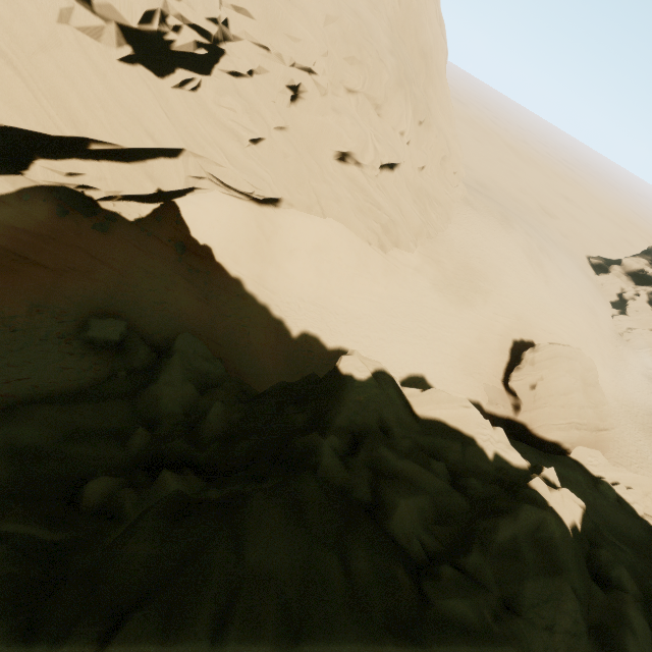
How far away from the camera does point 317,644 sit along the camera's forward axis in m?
3.53

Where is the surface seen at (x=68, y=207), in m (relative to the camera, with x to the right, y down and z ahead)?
(-12.22, -5.64, 15.48)

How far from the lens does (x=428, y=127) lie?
30688 millimetres

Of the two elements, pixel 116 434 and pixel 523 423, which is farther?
pixel 523 423

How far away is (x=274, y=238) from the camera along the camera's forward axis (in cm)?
2314

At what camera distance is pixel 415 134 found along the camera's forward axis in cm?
2962

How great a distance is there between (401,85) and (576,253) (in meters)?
77.3

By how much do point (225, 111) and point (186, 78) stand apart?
242cm

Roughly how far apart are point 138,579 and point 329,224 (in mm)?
23835

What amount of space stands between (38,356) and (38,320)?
5.71ft

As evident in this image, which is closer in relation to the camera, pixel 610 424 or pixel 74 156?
pixel 74 156

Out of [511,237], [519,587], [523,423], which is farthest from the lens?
[511,237]

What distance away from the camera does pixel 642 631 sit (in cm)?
619

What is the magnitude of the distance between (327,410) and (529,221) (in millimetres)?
83043

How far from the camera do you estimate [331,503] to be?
5.83 meters

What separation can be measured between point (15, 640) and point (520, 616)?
730cm

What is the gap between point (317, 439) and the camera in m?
7.81

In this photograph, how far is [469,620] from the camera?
508cm

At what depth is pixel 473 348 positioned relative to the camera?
29000 mm

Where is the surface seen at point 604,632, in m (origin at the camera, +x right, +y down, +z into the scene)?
(5.35, 5.87, 6.25)

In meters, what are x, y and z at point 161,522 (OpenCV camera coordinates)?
(-2.22, 2.64, 4.39)

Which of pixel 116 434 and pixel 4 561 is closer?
pixel 4 561

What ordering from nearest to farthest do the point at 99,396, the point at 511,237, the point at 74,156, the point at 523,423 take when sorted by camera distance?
the point at 99,396 → the point at 74,156 → the point at 523,423 → the point at 511,237
